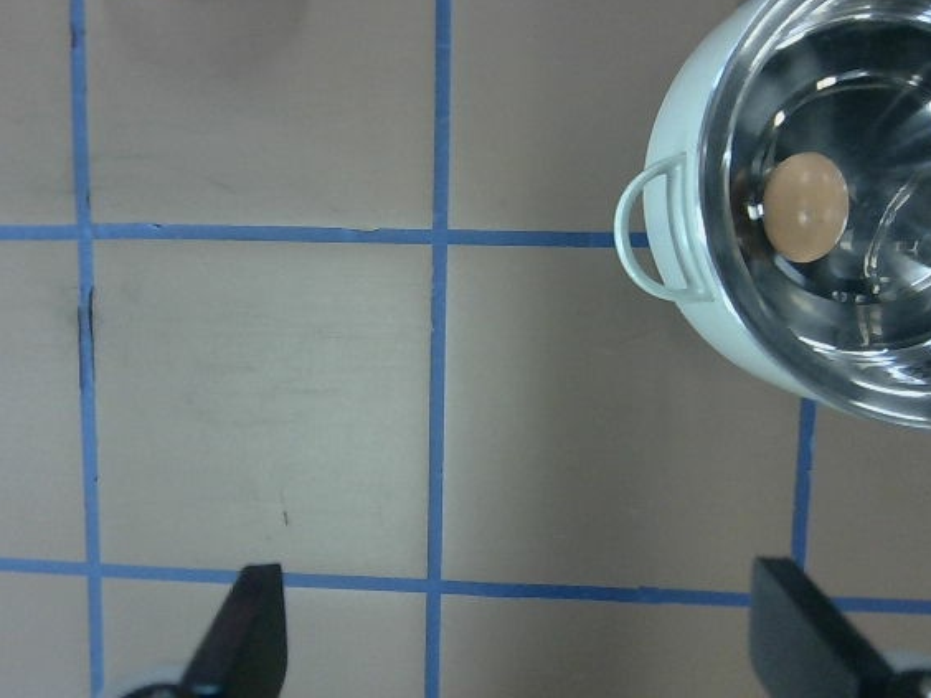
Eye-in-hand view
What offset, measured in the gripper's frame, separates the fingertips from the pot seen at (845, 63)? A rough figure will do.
Shift 21 centimetres right, 16 centimetres up and 28 centimetres forward.
